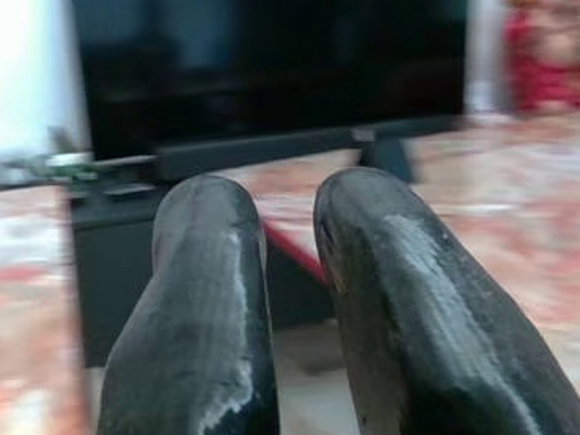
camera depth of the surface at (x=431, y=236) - 7.5 cm.
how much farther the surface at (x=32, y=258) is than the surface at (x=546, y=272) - 10.2 cm.
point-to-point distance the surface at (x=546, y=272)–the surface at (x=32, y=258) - 49.7 cm.
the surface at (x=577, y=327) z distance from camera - 45.9 cm.
